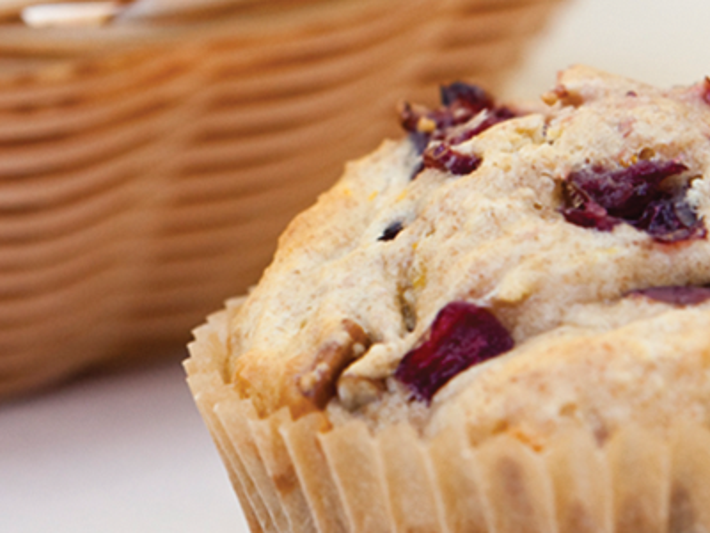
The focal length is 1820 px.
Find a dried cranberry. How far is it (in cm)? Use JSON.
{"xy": [632, 199], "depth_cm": 16.3}
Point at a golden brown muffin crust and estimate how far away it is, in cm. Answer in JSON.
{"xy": [579, 283], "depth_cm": 15.5}
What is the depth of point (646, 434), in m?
0.144
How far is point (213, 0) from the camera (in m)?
0.205
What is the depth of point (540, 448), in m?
0.146
